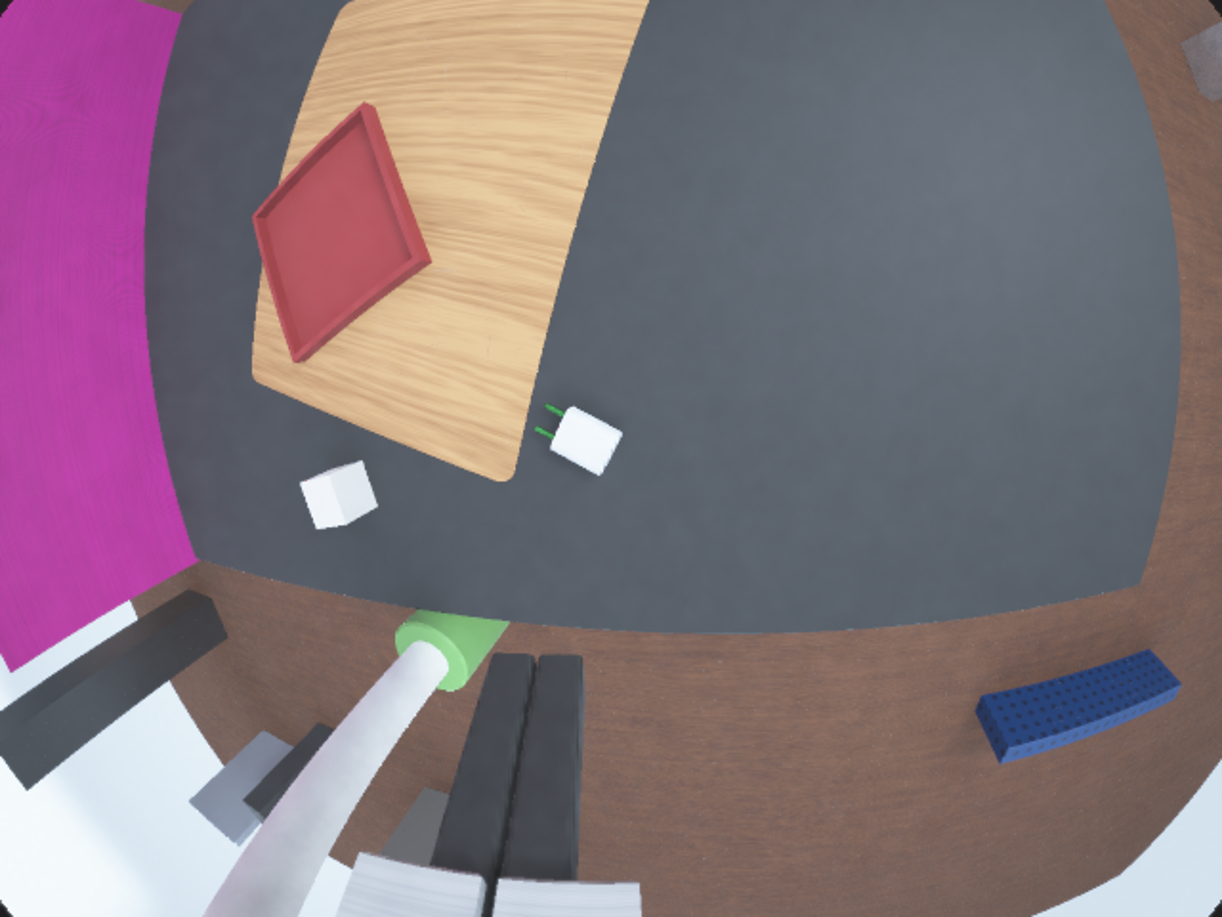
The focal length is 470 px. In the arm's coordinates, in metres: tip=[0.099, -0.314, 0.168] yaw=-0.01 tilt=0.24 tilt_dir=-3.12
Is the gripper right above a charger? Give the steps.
Charger: pixel (583, 438)
Spot straight below the gripper: (656, 455)
Gap right in the picture ≈ -0.048 m
Gap up in the picture ≈ 0.016 m
Picture right, in the arm's axes = (cos(yaw), sin(yaw)) = (cos(-0.01), sin(-0.01)) = (1.000, -0.010)
Picture up, in the arm's axes = (-sin(yaw), cos(yaw)) = (0.010, 1.000)
Move = gap right × picture right + gap up × picture up = -0.048 × (1.000, -0.010) + 0.016 × (0.010, 1.000) = (-0.048, 0.016) m
Goal = tip + move = (0.099, -0.314) + (-0.048, 0.016) = (0.051, -0.298) m
Length of the move = √((-0.048)² + 0.016²) = 0.051 m
Lined up (within 0.02 m)? 0.051 ≥ 0.02, so no
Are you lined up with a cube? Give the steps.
Cube: pixel (338, 495)
Spot straight below the gripper: (656, 455)
Gap right in the picture ≈ -0.270 m
Gap up in the picture ≈ -0.038 m
Picture right, in the arm's axes = (cos(yaw), sin(yaw)) = (cos(-0.01), sin(-0.01)) = (1.000, -0.010)
Picture up, in the arm's axes = (-sin(yaw), cos(yaw)) = (0.010, 1.000)
Move = gap right × picture right + gap up × picture up = -0.270 × (1.000, -0.010) + (-0.038) × (0.010, 1.000) = (-0.270, -0.035) m
Goal = tip + move = (0.099, -0.314) + (-0.270, -0.035) = (-0.171, -0.349) m
Length of the move = √((-0.270)² + (-0.035)²) = 0.272 m
Lined up (within 0.02 m)? 0.272 ≥ 0.02, so no
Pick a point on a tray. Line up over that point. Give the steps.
Tray: pixel (337, 234)
Spot straight below the gripper: (656, 455)
Gap right in the picture ≈ -0.284 m
Gap up in the picture ≈ 0.196 m
Picture right, in the arm's axes = (cos(yaw), sin(yaw)) = (cos(-0.01), sin(-0.01)) = (1.000, -0.010)
Picture up, in the arm's axes = (-sin(yaw), cos(yaw)) = (0.010, 1.000)
Move = gap right × picture right + gap up × picture up = -0.284 × (1.000, -0.010) + 0.196 × (0.010, 1.000) = (-0.282, 0.199) m
Goal = tip + move = (0.099, -0.314) + (-0.282, 0.199) = (-0.183, -0.115) m
Length of the move = √((-0.282)² + 0.199²) = 0.345 m
Already lined up (within 0.02 m)? 0.345 ≥ 0.02, so no
